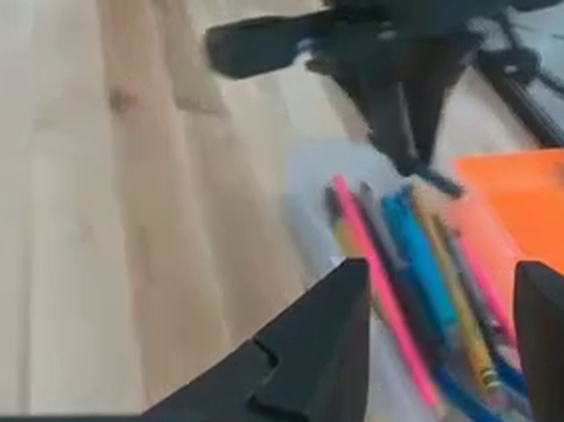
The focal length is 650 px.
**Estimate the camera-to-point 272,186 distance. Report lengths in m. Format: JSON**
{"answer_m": 0.422}

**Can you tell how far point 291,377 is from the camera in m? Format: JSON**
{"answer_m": 0.068}

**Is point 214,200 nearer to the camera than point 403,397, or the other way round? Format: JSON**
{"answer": "point 403,397"}

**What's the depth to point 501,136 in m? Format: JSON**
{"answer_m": 0.594}

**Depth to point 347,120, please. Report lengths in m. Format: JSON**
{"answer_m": 0.518}

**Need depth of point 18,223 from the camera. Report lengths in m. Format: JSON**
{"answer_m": 0.338}

